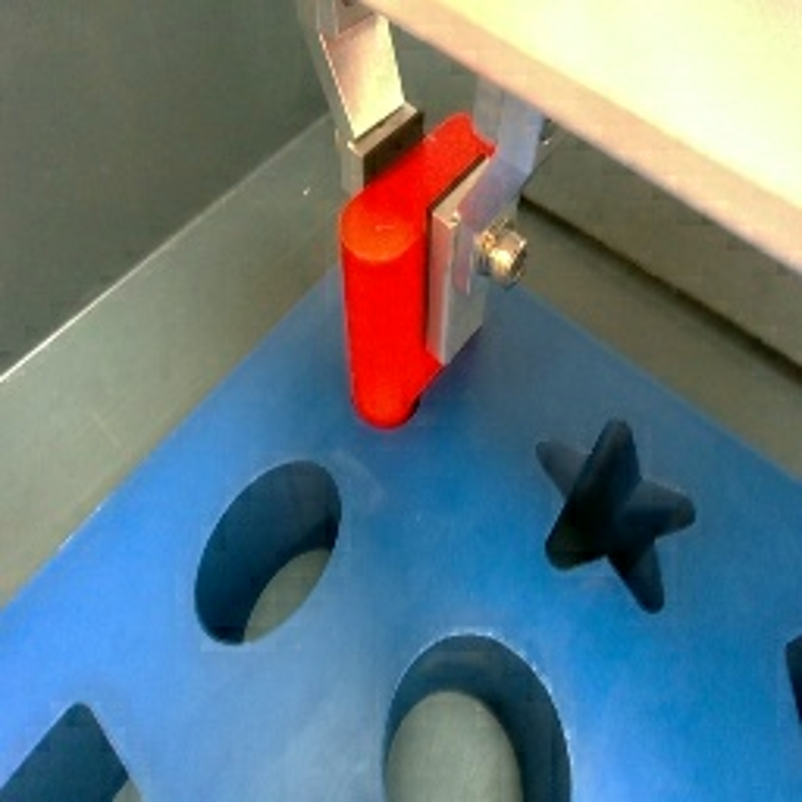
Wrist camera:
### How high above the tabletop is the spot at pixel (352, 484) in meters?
0.05

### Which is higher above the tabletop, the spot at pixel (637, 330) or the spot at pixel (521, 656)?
spot at pixel (521, 656)

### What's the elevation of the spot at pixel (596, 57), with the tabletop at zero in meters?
0.14

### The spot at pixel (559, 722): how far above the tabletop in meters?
0.05

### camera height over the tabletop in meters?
0.17

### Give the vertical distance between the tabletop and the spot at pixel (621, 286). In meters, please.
0.00

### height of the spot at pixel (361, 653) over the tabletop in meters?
0.05

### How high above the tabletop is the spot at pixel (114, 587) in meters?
0.05

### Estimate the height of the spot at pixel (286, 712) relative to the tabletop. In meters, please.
0.05

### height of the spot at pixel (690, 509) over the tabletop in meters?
0.05

